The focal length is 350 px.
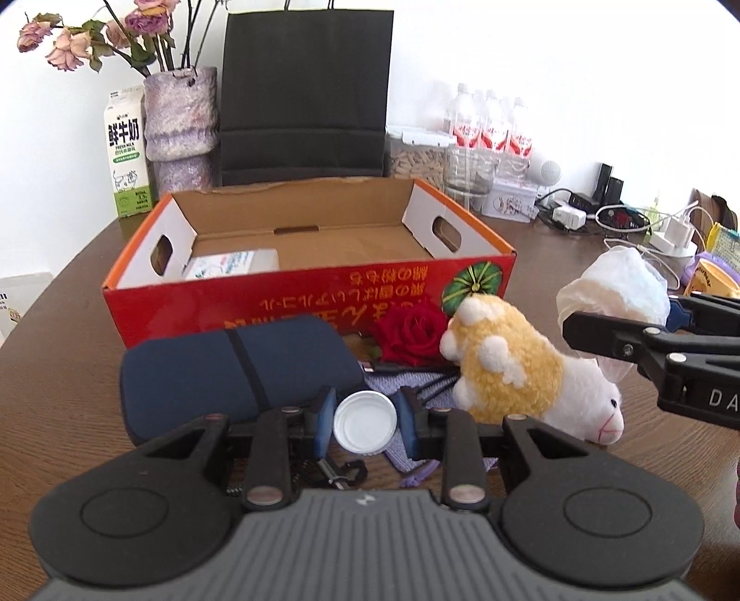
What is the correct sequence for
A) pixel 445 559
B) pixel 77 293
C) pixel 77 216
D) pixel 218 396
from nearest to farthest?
pixel 445 559
pixel 218 396
pixel 77 293
pixel 77 216

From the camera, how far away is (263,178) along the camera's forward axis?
1.631ft

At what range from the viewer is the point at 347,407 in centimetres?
12.2

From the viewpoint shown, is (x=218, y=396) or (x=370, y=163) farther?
(x=370, y=163)

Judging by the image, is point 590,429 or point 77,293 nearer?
point 590,429

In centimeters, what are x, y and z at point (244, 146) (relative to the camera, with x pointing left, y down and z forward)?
(18.8, -25.0, 46.4)

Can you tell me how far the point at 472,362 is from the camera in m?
0.186

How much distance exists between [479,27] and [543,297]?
1.742ft

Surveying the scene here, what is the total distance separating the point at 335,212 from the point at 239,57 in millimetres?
291

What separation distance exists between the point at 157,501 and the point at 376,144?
0.527 meters

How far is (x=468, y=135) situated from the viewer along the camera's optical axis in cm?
54.0

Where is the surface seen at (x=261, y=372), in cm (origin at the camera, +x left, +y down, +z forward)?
(5.6, 3.3, 17.6)

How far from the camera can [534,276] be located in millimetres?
399

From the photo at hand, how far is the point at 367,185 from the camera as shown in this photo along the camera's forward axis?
17.02 inches

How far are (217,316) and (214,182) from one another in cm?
40.8

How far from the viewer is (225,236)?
0.416 m

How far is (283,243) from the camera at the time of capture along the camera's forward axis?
0.412 metres

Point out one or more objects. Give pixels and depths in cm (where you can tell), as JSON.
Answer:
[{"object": "white carton", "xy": [231, 266]}, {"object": "navy case", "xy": [231, 370], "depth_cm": 17.1}]
